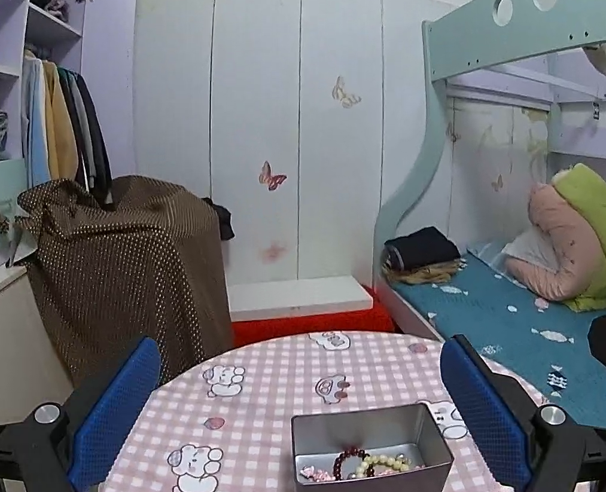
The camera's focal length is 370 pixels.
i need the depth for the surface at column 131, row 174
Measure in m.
approximately 1.458 meters
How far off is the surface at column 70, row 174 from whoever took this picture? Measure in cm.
approximately 107.1 centimeters
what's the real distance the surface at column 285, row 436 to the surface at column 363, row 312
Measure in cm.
approximately 111.8 centimeters
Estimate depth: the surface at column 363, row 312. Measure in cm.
approximately 148.5 centimeters
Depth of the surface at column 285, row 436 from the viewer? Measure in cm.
approximately 40.1 centimeters
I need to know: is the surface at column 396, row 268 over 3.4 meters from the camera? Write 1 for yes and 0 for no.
0
